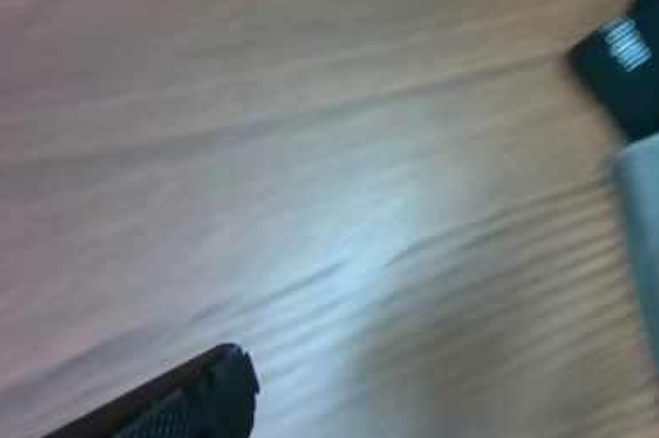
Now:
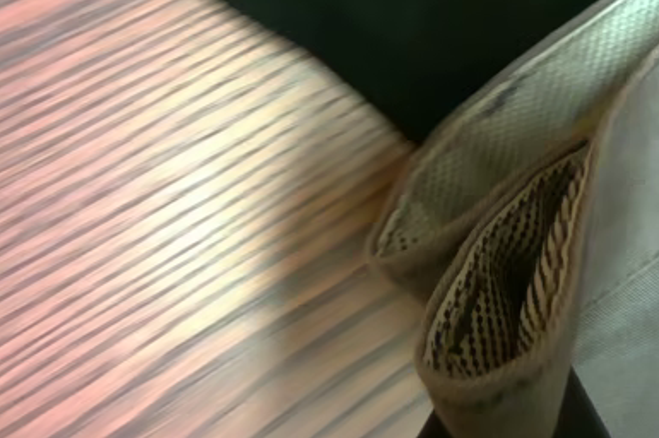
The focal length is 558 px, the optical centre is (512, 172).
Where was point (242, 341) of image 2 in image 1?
[544, 209]
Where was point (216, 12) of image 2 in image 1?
[568, 74]
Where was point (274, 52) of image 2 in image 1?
[586, 94]
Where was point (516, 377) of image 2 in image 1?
on the gripper
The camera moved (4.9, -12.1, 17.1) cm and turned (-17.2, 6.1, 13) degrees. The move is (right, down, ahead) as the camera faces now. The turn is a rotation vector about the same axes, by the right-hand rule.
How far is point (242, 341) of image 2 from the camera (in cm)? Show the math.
In image 1: (544, 209)
Lens distortion: small
With the camera's turn undone = (544, 209) rotated by (17.2, -6.1, -13) degrees = (473, 39)
Disparity in y = 39 - 341 = -302 px
Pixels from centre = 39 - 172 = -133 px
Depth = (focal length * move down - pixels from centre * move ahead) / disparity = (558 * (-12.1) - (-133) * 17.1) / (-302) = (-6751.8 - (-2274.3)) / (-302) = -4477.5 / (-302) = 14.8 cm
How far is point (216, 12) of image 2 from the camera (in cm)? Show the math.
In image 1: (568, 74)
Lens distortion: small
With the camera's turn undone = (568, 74) rotated by (17.2, -6.1, -13) degrees = (465, -117)
Disparity in x = 465 - 216 = 249 px
Pixels from centre = 465 - 512 = -47 px
Depth = (focal length * move right - pixels from centre * move ahead) / disparity = (558 * 4.9 - (-47) * 17.1) / 249 = (2734.2 - (-803.7)) / 249 = 3537.9 / 249 = 14.2 cm
